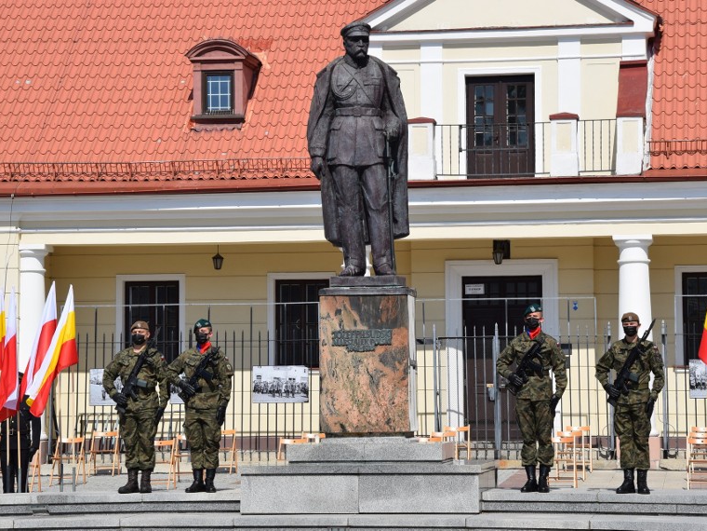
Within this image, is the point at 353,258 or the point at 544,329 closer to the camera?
the point at 353,258

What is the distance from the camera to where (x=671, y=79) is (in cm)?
2245

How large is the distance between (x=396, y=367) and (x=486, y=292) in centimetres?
979

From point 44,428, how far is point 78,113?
5195 mm

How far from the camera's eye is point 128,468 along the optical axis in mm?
14382

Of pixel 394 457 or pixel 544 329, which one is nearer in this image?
pixel 394 457

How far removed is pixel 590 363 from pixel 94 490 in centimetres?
847

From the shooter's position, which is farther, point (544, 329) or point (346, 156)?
point (544, 329)

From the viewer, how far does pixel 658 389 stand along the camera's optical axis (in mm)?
13669

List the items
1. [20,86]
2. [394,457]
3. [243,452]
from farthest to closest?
1. [20,86]
2. [243,452]
3. [394,457]

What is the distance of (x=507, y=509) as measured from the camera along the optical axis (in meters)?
12.5

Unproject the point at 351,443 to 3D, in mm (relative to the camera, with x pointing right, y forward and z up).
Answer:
(-20, 12735, -1507)

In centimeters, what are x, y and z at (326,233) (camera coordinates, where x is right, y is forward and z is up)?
(-25, 1367, 29)

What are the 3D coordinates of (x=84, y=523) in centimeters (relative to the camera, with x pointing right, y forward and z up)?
(-228, 1276, -218)

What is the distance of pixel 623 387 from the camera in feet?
45.4

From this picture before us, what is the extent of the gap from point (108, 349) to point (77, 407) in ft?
4.83

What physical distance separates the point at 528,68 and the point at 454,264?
10.2 ft

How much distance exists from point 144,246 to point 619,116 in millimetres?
7499

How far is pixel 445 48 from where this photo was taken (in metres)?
22.6

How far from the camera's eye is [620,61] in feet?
72.2

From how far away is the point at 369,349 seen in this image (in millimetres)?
12960

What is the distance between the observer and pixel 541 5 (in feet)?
73.1

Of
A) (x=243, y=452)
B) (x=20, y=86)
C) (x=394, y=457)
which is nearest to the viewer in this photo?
(x=394, y=457)
